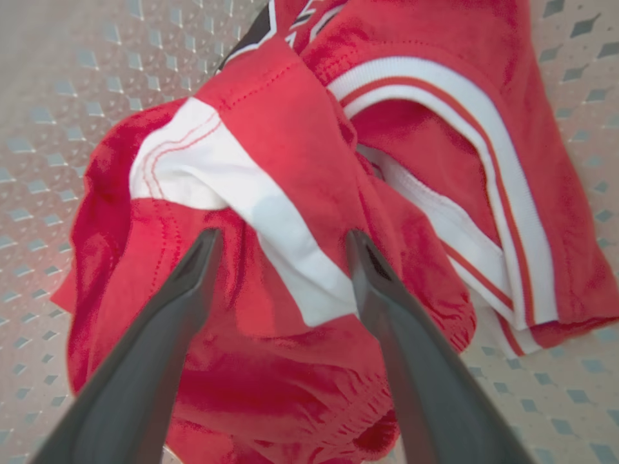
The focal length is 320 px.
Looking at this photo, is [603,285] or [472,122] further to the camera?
[603,285]

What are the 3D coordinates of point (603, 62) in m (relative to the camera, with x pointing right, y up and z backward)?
(0.108, 0.062, -0.119)

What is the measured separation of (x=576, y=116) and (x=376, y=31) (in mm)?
96

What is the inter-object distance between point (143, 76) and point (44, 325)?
11.6cm

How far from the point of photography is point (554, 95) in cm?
14.1

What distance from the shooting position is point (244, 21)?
0.437ft

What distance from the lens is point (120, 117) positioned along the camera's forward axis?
11.4 cm

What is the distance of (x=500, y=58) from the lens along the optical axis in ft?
0.41

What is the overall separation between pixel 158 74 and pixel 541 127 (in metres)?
0.16

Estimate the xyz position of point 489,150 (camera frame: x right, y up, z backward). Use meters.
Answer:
(0.070, 0.032, -0.129)

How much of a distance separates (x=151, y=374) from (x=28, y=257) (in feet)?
0.29

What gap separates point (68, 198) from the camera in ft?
0.37

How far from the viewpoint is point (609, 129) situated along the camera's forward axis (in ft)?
0.45

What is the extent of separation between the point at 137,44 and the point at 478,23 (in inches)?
4.96

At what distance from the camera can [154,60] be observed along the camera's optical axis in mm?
110

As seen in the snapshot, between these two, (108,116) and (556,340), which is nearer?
(108,116)

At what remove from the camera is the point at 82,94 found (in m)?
0.10

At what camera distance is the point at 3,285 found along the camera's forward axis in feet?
0.33

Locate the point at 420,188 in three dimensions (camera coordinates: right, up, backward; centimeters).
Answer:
(4.2, 1.7, -12.5)

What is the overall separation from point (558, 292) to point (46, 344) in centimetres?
22.9

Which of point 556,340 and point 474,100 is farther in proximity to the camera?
point 556,340
